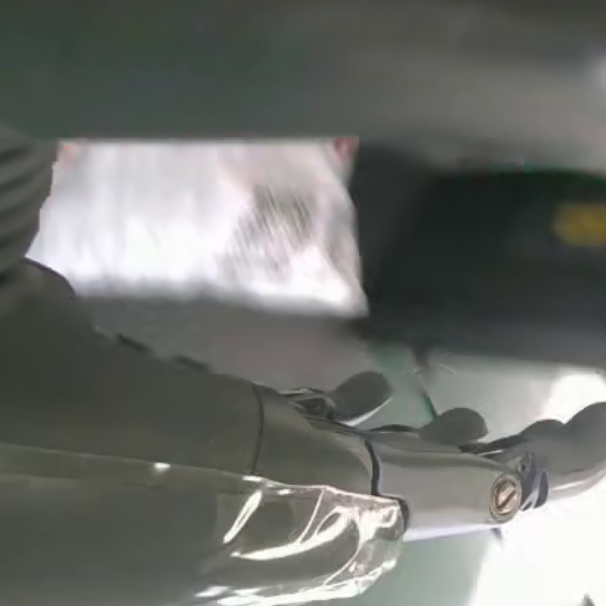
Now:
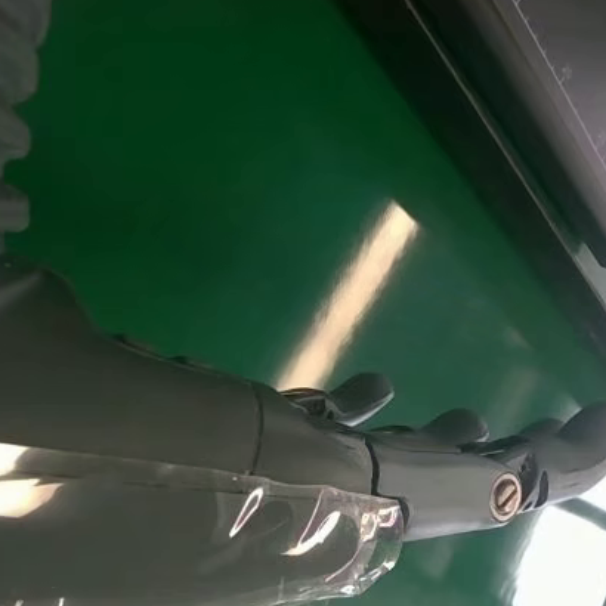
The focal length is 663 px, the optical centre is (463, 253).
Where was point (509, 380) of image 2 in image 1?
out of view
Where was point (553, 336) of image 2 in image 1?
out of view
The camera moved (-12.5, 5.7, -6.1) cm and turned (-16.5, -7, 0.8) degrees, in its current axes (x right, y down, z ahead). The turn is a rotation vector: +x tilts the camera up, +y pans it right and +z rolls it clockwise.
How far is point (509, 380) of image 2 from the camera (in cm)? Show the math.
Match in image 1: out of view, so can't triangulate
Depth ≈ 42.2 cm
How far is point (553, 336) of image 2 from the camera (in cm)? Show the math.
Match in image 1: out of view, so can't triangulate
Depth ≈ 44.3 cm
